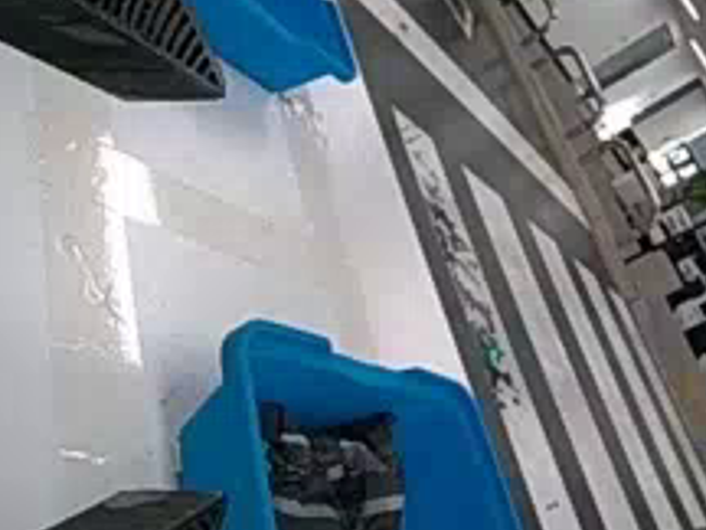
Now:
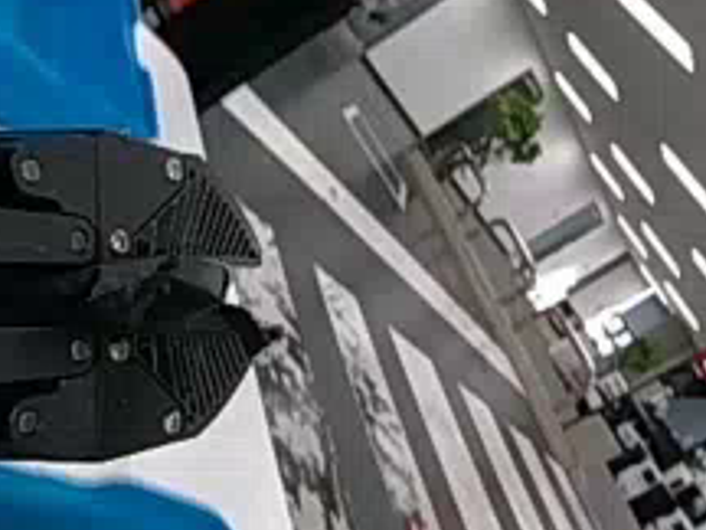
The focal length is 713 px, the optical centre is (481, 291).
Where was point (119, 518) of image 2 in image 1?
[417, 393]
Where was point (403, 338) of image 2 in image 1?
[476, 178]
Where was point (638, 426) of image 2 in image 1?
[699, 261]
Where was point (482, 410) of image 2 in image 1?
[550, 246]
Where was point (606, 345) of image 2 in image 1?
[669, 176]
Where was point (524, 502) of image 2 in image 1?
[588, 332]
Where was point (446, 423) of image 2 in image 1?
[517, 260]
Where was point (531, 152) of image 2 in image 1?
out of view
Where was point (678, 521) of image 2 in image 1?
out of view
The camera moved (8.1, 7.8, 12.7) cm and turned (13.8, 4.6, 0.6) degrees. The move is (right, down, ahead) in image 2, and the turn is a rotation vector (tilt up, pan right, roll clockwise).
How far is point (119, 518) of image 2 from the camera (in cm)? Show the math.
In image 1: (417, 393)
Lens distortion: small
With the camera's turn undone = (417, 393) rotated by (-13.8, -4.6, -0.6) degrees = (354, 582)
Disparity in x = 354 - 119 = 235 px
Pixels from centre = 354 - 481 = -127 px
Depth = (focal length × move right - pixels from centre × move ahead) / disparity = (713 × 8.1 - (-127) × 12.7) / 235 = (5775.3 - (-1612.9)) / 235 = 7388.2 / 235 = 31.4 cm
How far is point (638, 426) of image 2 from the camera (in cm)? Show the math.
In image 1: (699, 261)
Lens distortion: small
With the camera's turn undone = (699, 261) rotated by (-13.8, -4.6, -0.6) degrees = (642, 432)
Disparity in y = 432 - 426 = 6 px, too small to triangulate
Depth ≈ 893.7 cm
